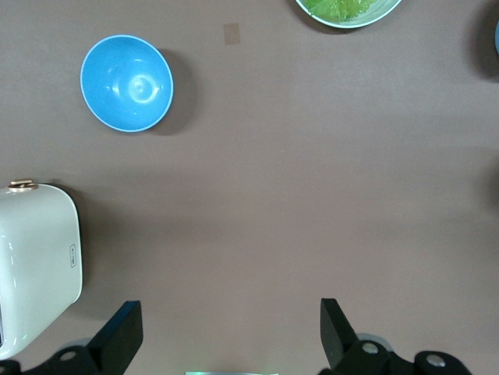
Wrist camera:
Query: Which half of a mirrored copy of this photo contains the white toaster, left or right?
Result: Right
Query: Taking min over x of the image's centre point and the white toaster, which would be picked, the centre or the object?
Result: The object
